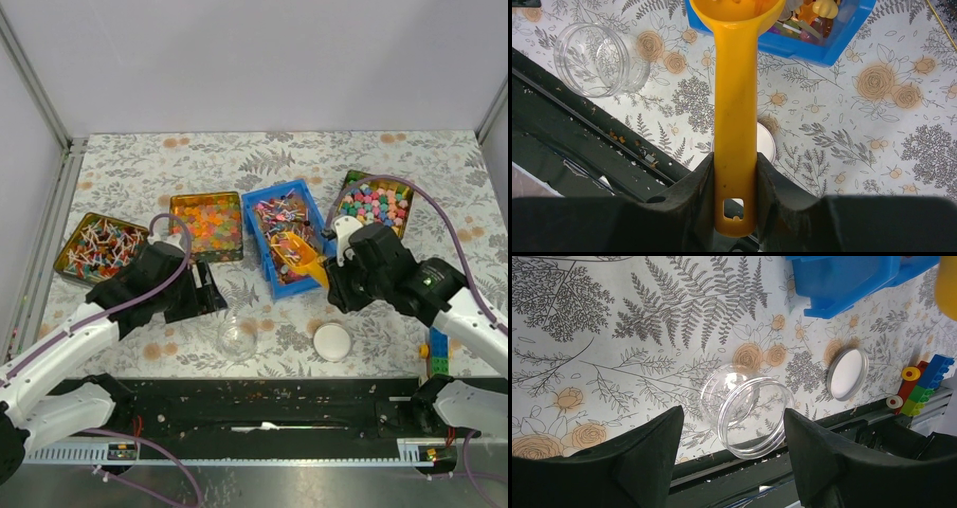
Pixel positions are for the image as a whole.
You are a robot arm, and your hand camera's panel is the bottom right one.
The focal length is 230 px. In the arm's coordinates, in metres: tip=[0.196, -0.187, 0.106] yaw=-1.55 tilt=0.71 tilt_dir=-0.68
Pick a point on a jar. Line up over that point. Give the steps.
Jar: at (748, 414)
Going straight down, the gripper lands at: (686, 373)
Gap right in the image ≈ 0.077 m
Gap up in the image ≈ -0.066 m
Image right, in the arm's axes = (cos(yaw), sin(yaw)) = (cos(-1.55), sin(-1.55)) = (0.021, -1.000)
Image up, in the arm's axes = (-sin(yaw), cos(yaw)) = (1.000, 0.021)
Move = gap right * image right + gap up * image up = 0.077 * (0.021, -1.000) + (-0.066) * (1.000, 0.021) = (-0.064, -0.078) m
New position = tip + move = (0.196, -0.187) + (-0.064, -0.078) = (0.132, -0.265) m
Length of the move = sqrt((-0.064)^2 + (-0.078)^2) = 0.101 m
Lined up already (within 0.02 m)? 0.101 >= 0.02, so no
